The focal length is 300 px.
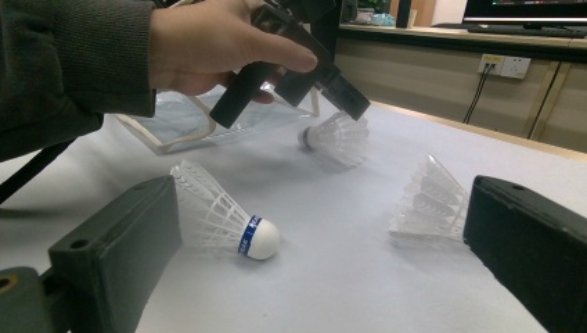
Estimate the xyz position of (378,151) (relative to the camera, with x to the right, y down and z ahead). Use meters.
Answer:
(0.102, -0.017, 0.359)

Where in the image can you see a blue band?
(248, 236)

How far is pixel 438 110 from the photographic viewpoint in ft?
4.693

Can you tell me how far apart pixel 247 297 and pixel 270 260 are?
3.2 centimetres

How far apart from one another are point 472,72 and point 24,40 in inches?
58.17

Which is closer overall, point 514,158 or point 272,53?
point 272,53

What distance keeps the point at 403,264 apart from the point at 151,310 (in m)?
0.156

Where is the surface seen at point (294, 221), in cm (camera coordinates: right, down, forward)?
(0.1, 4.4, 23.8)

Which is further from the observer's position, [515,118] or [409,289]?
[515,118]

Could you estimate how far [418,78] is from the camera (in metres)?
1.442

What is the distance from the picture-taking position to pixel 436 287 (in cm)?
18.2

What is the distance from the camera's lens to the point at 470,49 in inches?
49.15

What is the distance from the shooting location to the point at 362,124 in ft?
1.081

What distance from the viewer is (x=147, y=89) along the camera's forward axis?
0.210 metres

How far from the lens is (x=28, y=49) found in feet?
0.565

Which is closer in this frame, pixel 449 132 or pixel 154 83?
pixel 154 83

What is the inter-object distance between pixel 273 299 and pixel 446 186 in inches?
5.21

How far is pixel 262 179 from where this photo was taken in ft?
0.970
